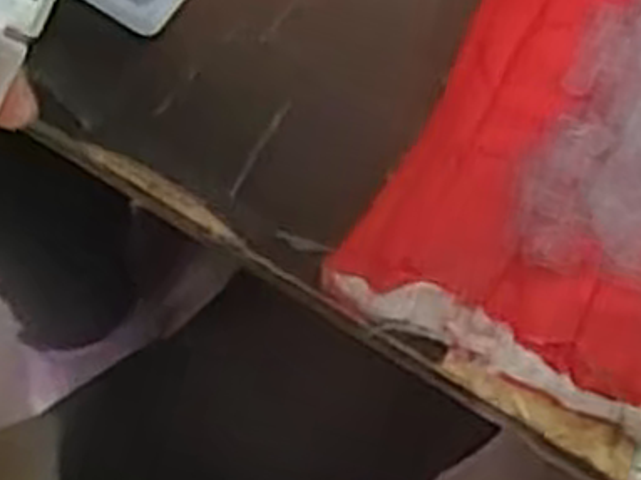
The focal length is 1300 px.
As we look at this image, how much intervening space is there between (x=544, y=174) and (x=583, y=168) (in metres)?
0.012

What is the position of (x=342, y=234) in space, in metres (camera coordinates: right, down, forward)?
(0.007, -0.002, 0.417)

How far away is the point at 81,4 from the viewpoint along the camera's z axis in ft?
1.465

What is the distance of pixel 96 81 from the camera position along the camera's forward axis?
440mm

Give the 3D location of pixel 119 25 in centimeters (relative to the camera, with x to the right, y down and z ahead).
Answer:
(-6.9, -7.4, 44.5)

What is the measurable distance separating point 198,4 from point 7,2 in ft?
0.369

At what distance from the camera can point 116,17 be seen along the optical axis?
0.444 meters

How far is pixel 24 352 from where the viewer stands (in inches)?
34.91

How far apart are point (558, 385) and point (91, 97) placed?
180 millimetres

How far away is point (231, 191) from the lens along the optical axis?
42.4cm

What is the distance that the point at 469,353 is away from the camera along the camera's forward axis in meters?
0.400

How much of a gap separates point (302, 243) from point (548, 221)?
0.258ft

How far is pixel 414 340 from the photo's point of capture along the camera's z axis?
15.92 inches

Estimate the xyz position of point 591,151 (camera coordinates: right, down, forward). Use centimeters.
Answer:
(8.7, -2.9, 41.8)

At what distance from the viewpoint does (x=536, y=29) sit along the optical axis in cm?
43.4

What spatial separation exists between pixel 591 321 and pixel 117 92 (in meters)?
0.173

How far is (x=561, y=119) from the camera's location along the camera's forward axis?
423 millimetres
